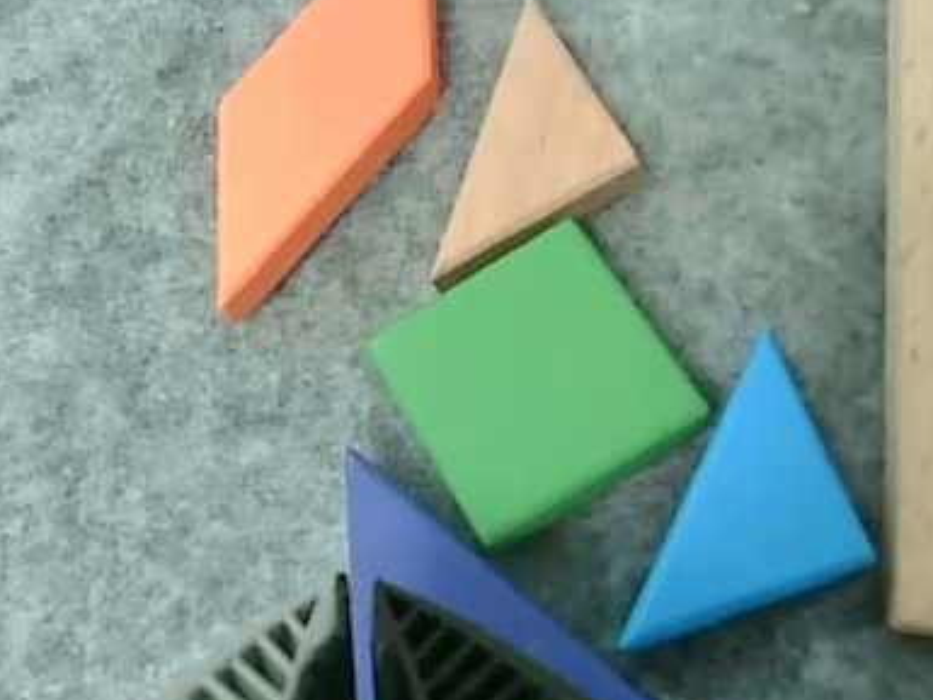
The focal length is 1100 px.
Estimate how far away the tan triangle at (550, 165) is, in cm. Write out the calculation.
Real size ≈ 2.4 cm
Endpoints: (475, 139), (624, 191)
Size in pixels = √((624 - 475)² + (191 - 139)²) = 158 px
Depth = focal length × real size / size in pixels = 1100 × 2.4 / 158 = 16.7 cm
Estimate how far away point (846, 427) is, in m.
0.155
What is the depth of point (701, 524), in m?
0.138
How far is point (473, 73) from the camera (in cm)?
17.4
